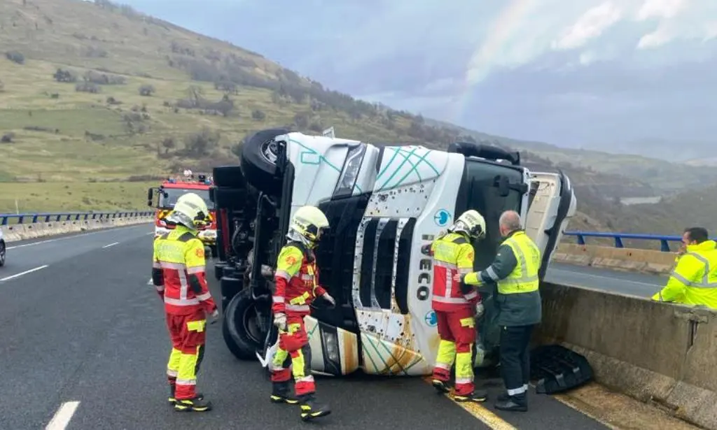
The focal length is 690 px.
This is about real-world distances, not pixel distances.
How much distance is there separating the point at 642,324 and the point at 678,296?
77cm

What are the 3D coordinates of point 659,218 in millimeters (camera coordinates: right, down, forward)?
(20897, 243, 48156)

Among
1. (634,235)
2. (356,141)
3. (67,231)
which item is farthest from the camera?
(67,231)

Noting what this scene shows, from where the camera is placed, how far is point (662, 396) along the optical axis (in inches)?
224

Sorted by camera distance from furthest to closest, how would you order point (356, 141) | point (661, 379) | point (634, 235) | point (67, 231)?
point (67, 231), point (634, 235), point (356, 141), point (661, 379)

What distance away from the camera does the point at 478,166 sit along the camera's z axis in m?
6.95

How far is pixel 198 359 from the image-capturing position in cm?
601

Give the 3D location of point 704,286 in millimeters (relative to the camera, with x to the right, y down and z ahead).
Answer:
(3270, 676, 6559)

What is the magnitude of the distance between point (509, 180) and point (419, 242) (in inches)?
48.9

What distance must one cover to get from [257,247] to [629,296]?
3612mm

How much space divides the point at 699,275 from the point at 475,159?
2371 millimetres

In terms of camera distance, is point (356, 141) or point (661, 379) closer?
point (661, 379)

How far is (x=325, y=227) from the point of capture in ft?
19.5

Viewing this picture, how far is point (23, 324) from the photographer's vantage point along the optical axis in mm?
9641

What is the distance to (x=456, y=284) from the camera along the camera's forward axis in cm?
625

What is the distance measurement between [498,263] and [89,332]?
5.87 metres

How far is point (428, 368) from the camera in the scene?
22.2ft

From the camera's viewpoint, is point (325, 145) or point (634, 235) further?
point (634, 235)

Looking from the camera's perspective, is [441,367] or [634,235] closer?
[441,367]

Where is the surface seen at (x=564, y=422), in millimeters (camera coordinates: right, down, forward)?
(1652, 1672, 5570)

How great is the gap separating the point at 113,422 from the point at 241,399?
1.17 m

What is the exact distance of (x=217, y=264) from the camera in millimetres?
12500

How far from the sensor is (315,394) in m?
6.14
